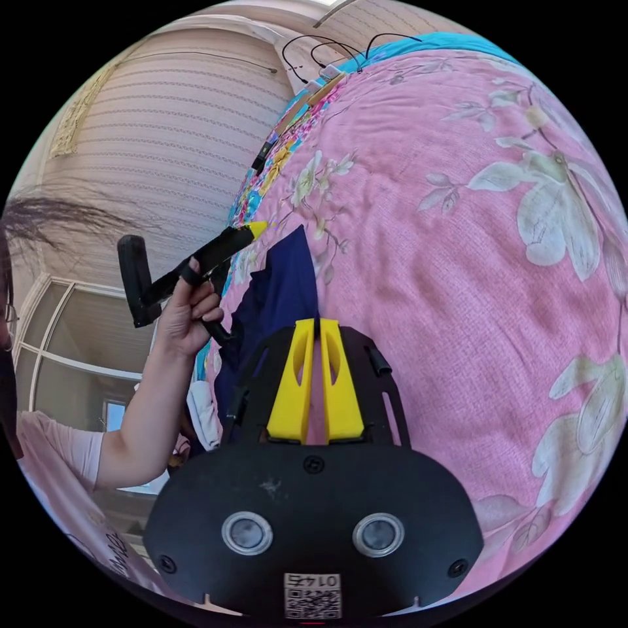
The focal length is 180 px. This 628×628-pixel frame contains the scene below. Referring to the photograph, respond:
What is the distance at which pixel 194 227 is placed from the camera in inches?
52.65

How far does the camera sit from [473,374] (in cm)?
7.0

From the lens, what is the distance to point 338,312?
0.527 ft

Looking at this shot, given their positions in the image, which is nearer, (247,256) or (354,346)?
(354,346)

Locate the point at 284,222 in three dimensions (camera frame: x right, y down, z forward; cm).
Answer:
(-4.7, -16.7, 28.6)

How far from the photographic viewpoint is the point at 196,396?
665mm

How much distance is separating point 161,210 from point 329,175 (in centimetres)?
174.5

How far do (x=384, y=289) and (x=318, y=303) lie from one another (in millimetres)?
75

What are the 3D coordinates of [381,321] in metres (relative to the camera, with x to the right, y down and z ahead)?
(0.049, 0.001, 0.123)

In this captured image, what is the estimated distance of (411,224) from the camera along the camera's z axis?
0.111 meters

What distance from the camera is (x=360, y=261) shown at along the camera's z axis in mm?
148

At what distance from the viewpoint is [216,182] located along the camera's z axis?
1124 mm

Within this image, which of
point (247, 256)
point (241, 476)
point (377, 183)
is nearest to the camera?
point (241, 476)

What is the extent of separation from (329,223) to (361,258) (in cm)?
7.6

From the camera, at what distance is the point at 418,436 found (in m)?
0.085

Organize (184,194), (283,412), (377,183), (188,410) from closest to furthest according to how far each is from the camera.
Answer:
(283,412) < (377,183) < (188,410) < (184,194)

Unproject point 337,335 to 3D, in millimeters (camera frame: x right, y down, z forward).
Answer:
(15, 9, 104)

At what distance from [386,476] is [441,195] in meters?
0.158

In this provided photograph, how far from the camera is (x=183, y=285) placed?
0.621ft

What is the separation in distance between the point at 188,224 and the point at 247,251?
1437mm

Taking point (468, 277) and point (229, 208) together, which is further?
point (229, 208)

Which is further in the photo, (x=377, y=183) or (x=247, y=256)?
(x=247, y=256)

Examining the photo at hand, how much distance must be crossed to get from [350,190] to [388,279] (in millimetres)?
123
